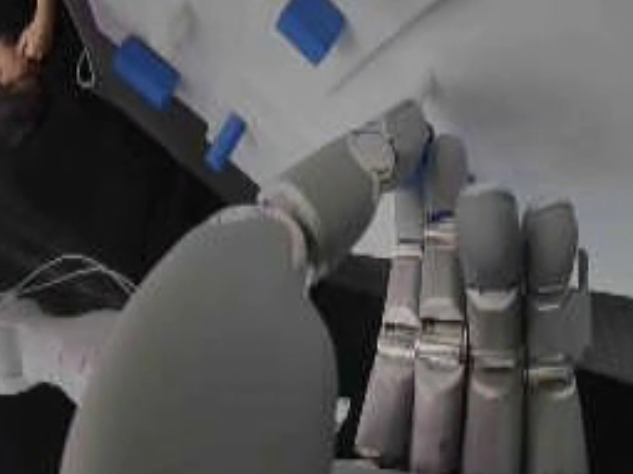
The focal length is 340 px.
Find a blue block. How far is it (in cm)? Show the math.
Pixel: (309, 21)
Endpoints: (290, 1), (332, 43)
Apparent size = sqrt((332 - 290)^2 + (43 - 1)^2) = 59 px
Real size: about 2.0 cm
Distance from the camera = focal length * real size / apparent size = 340 * 2.0 / 59 = 11.5 cm
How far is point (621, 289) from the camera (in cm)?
15.6
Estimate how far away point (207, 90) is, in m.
0.27
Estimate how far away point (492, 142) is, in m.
0.14
